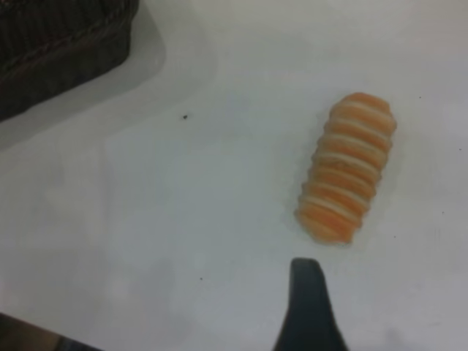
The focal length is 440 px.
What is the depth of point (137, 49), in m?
0.526
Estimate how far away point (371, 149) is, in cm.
40.0
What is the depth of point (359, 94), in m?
0.425
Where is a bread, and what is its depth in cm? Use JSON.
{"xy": [347, 176], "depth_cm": 38.9}
